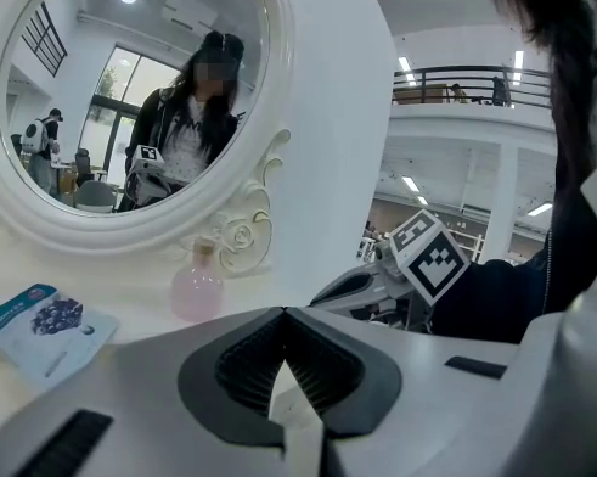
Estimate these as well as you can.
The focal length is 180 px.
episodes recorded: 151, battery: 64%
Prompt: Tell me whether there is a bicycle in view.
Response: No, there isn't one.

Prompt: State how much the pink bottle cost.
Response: Can't tell from the photo.

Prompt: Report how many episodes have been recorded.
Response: 151 episodes have been recorded.

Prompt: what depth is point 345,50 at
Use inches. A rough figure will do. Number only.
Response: 15

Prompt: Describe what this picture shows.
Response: A gripper's wrist-camera view shows a white vanity with an ornate mirror reflecting a person, a small pink bottle and a packet with dark berries on it, with another gripper bearing a black-and-white marker cube and a two-level room behind.

